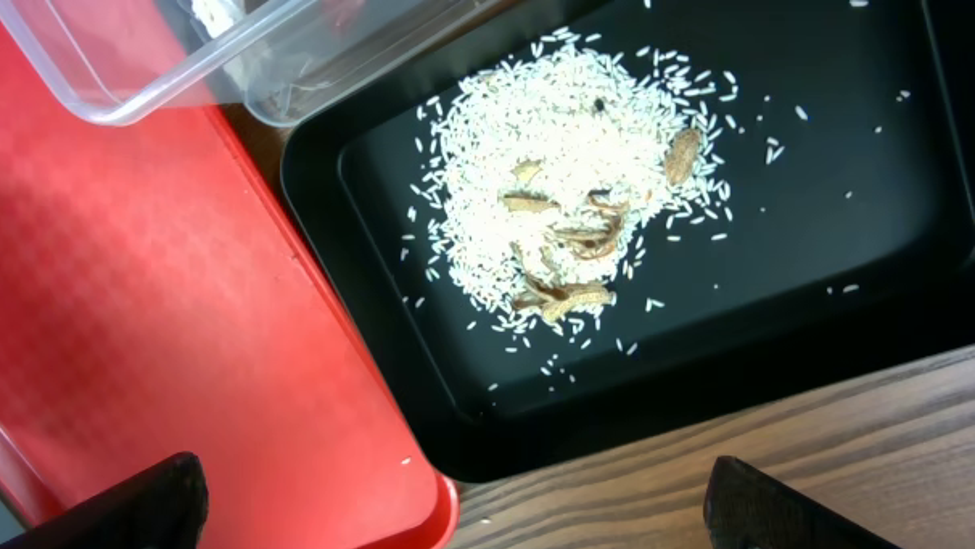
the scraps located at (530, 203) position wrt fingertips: Right by 1 inch, up by 0 inches and forward by 6 inches
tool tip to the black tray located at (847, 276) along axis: 6 inches
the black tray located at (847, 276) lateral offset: Right by 7 inches
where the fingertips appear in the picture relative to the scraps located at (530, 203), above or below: Below
